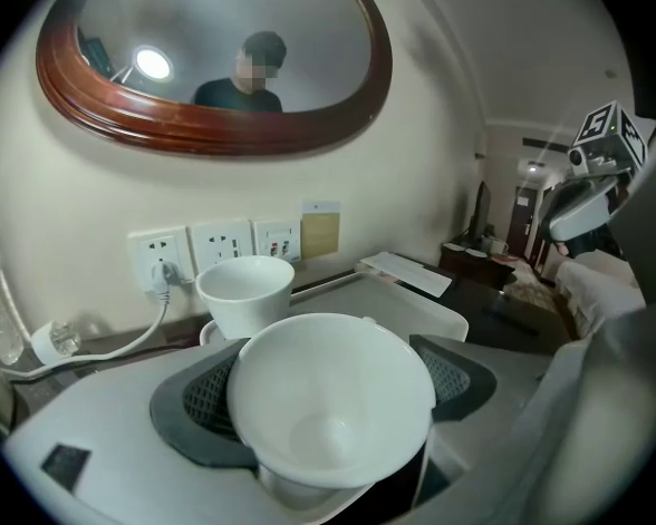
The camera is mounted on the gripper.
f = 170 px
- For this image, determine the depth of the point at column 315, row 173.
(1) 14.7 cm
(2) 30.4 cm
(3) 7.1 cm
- (2)
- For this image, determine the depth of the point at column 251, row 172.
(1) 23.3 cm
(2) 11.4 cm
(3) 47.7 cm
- (1)
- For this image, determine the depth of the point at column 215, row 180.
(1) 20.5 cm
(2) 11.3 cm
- (1)
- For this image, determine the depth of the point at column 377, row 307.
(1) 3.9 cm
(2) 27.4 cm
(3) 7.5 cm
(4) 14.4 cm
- (2)
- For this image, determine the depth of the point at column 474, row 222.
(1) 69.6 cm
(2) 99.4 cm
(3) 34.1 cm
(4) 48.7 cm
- (2)
